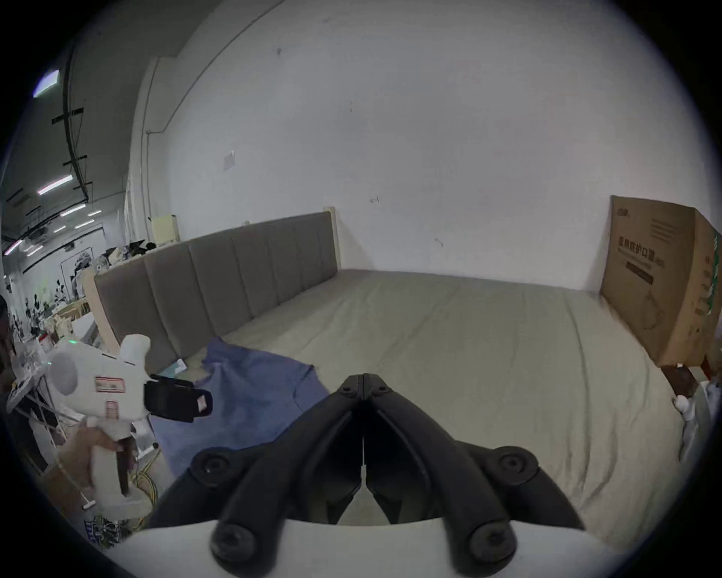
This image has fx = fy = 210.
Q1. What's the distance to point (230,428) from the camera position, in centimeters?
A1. approximately 31.0 cm

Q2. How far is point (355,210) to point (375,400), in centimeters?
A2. approximately 115.0 cm

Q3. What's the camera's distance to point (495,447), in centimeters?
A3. approximately 23.8 cm

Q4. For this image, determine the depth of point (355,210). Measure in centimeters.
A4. approximately 112.7 cm

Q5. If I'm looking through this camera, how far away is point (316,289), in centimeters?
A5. approximately 98.9 cm

